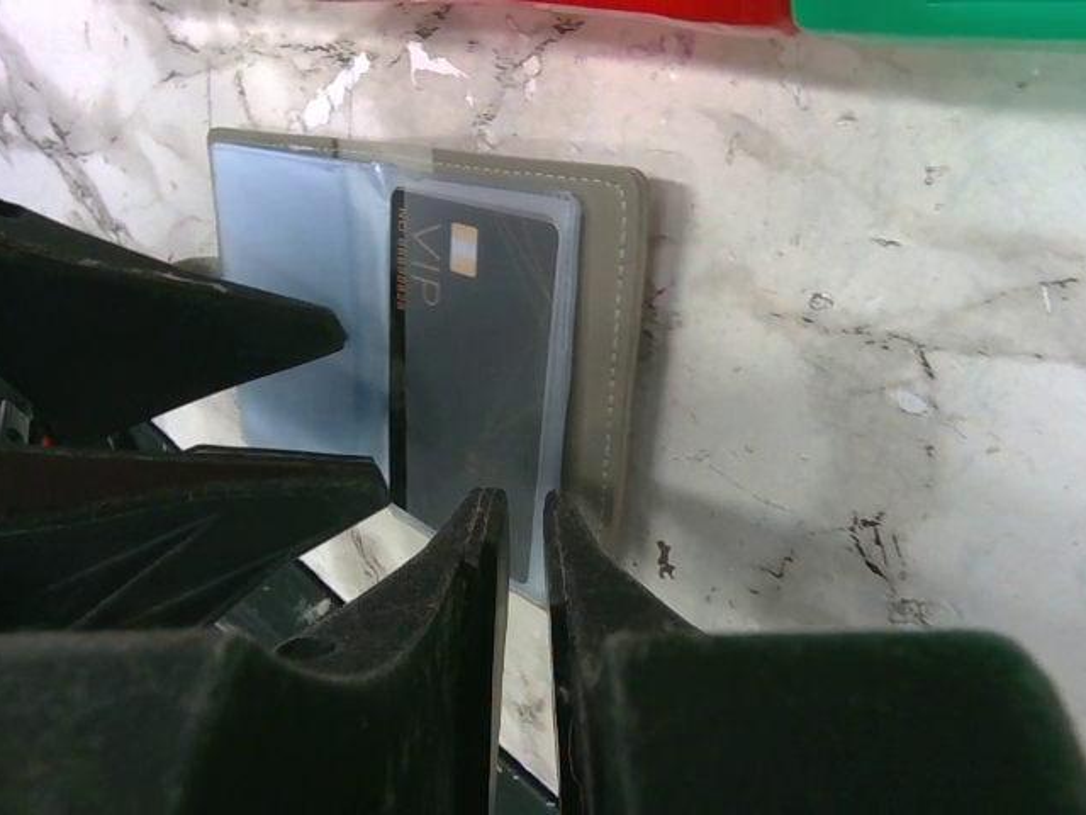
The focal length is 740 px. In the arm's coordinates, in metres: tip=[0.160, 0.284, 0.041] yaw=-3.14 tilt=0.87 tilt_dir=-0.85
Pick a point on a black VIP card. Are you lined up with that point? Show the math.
Black VIP card: at (474, 253)
Spot straight below the gripper: (582, 478)
Offset right in the picture ≈ -0.029 m
Offset up in the picture ≈ 0.048 m
Picture right, in the arm's axes = (cos(yaw), sin(yaw)) = (cos(-3.14), sin(-3.14)) = (-1.000, -0.002)
Picture up, in the arm's axes = (-sin(yaw), cos(yaw)) = (0.002, -1.000)
Move = offset right × picture right + offset up × picture up = -0.029 × (-1.000, -0.002) + 0.048 × (0.002, -1.000) = (0.029, -0.048) m
New position = tip + move = (0.160, 0.284) + (0.029, -0.048) = (0.189, 0.236) m
Length of the move = √(0.029² + (-0.048)²) = 0.056 m
Lined up (within 0.02 m)? 0.056 ≥ 0.02, so no
